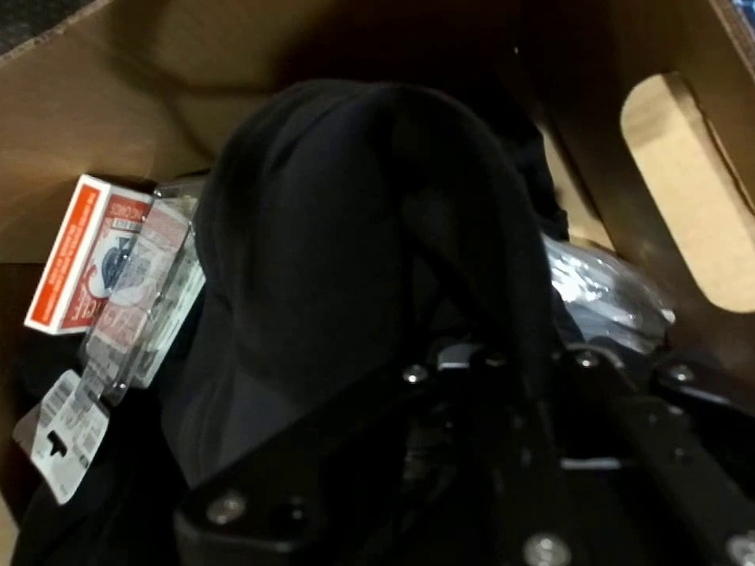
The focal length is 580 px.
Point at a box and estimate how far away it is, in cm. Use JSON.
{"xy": [106, 213], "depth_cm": 32.4}
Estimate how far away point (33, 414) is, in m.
0.337
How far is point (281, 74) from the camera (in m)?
0.311
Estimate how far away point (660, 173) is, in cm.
23.6
